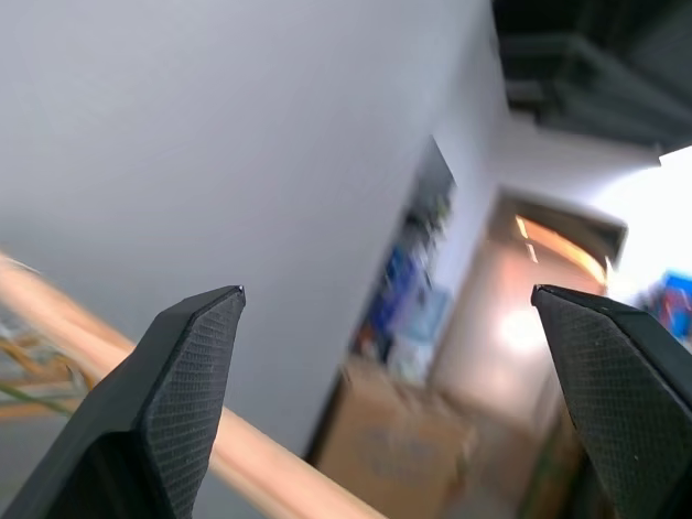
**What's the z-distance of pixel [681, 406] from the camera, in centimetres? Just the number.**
6.1

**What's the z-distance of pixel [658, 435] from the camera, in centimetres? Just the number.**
6.4

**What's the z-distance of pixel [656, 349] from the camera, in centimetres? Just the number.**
6.9

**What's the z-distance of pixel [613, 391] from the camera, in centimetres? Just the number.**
7.5

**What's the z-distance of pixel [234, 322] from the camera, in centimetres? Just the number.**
10.2

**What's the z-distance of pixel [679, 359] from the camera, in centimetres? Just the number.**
6.7

